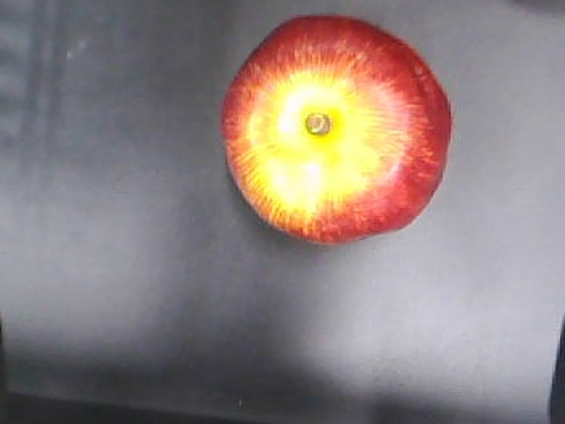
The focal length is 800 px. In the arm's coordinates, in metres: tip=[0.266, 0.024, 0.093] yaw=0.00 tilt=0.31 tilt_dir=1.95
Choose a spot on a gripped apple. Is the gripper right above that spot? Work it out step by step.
Gripped apple: at (337, 118)
Spot straight below the gripper: (323, 233)
Offset right in the picture ≈ 0.003 m
Offset up in the picture ≈ 0.035 m
Picture right, in the arm's axes = (cos(yaw), sin(yaw)) = (cos(0.00), sin(0.00)) = (1.000, 0.000)
Picture up, in the arm's axes = (-sin(yaw), cos(yaw)) = (0.000, 1.000)
Move = offset right · picture right + offset up · picture up = 0.003 · (1.000, 0.000) + 0.035 · (0.000, 1.000) = (0.003, 0.035) m
Goal = tip + move = (0.266, 0.024) + (0.003, 0.035) = (0.269, 0.059) m
Distance to move = √(0.003² + 0.035²) = 0.035 m
Lined up (within 0.02 m)? 0.035 ≥ 0.02, so no
